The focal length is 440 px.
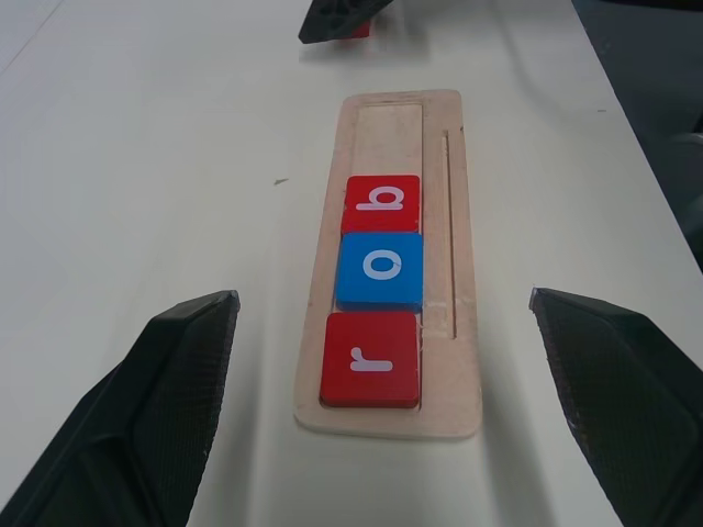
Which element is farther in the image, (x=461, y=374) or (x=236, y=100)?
(x=236, y=100)

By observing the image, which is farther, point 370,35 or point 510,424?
point 370,35

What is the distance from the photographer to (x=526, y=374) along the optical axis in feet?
0.421

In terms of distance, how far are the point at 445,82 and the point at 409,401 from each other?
165 mm

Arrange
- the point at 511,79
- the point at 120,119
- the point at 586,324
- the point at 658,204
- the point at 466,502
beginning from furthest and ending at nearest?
the point at 120,119, the point at 511,79, the point at 658,204, the point at 466,502, the point at 586,324

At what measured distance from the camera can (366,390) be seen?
0.399 feet

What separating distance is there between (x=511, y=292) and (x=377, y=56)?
0.161 meters

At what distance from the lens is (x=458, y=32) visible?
0.243m

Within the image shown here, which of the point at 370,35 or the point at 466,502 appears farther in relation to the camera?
the point at 370,35

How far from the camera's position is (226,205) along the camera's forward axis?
0.612 ft

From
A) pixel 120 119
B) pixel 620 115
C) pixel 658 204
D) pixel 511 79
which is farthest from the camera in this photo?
pixel 120 119

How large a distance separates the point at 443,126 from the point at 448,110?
1.2 centimetres

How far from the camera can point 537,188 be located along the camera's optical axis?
6.66 inches

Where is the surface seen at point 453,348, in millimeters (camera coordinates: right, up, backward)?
(30, -25, -130)

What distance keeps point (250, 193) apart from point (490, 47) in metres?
0.151

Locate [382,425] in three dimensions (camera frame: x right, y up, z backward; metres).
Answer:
(0.009, -0.045, -0.120)

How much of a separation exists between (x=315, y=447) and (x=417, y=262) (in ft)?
0.213

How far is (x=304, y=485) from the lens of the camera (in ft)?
0.388

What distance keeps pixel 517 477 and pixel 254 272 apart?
4.27 inches

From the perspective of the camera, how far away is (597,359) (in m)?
0.079

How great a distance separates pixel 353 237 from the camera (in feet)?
0.503

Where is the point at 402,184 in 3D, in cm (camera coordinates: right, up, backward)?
(2.0, 3.1, -16.7)

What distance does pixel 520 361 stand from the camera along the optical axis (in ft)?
0.428
